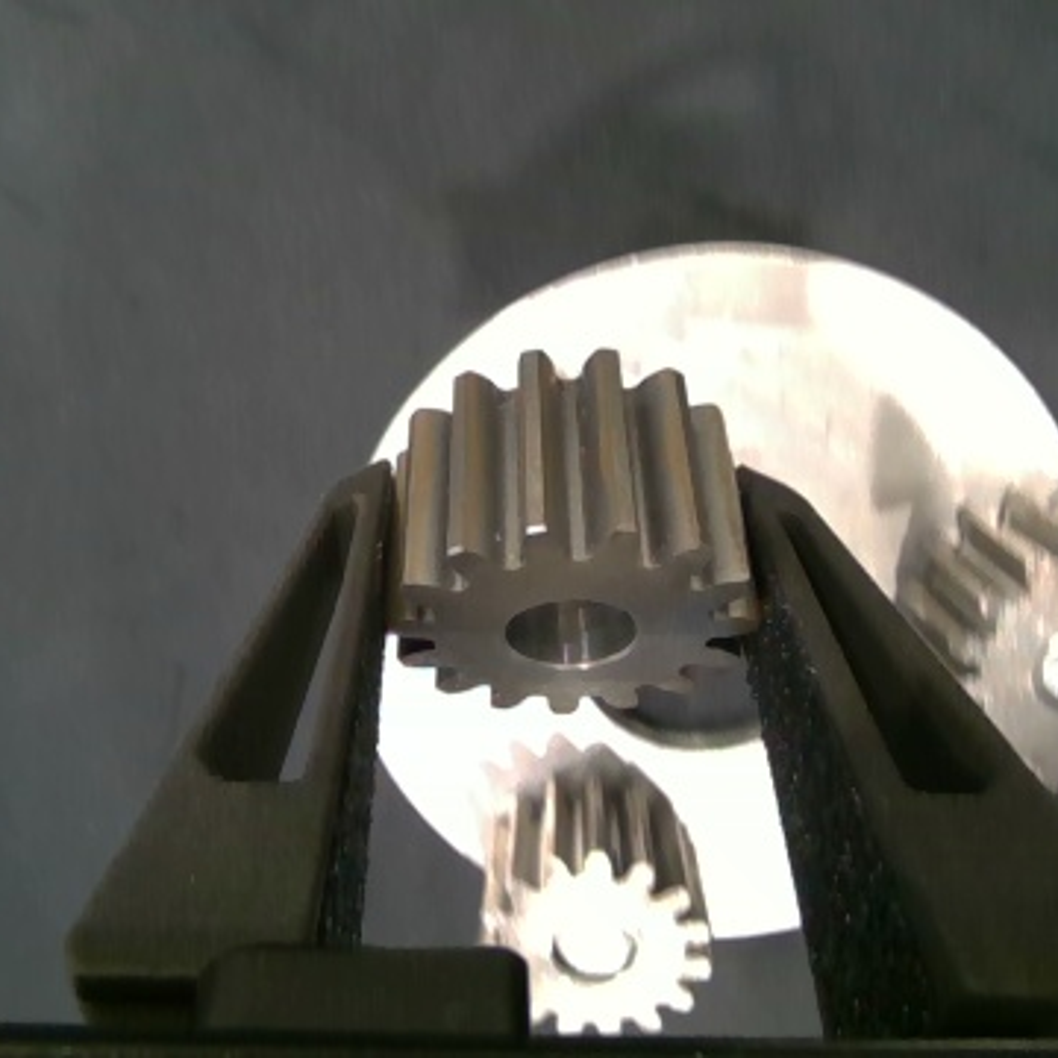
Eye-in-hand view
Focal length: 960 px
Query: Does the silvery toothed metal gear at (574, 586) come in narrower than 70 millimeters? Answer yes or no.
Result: Yes
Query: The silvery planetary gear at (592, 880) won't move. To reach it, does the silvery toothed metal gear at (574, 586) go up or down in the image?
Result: Down
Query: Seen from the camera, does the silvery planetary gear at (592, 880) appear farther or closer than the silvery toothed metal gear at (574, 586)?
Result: Farther
